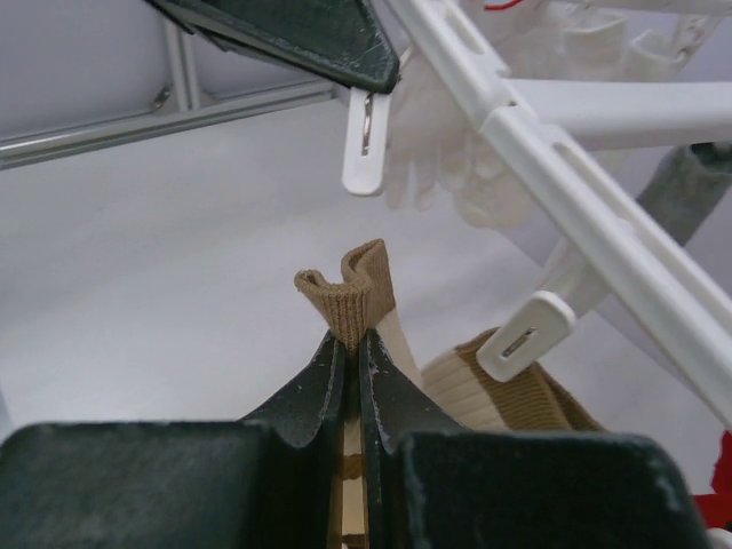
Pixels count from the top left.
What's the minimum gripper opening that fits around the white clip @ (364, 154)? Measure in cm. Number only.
1.4
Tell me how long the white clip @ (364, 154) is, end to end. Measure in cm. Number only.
3.6
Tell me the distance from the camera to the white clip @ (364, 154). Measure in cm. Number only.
15.3
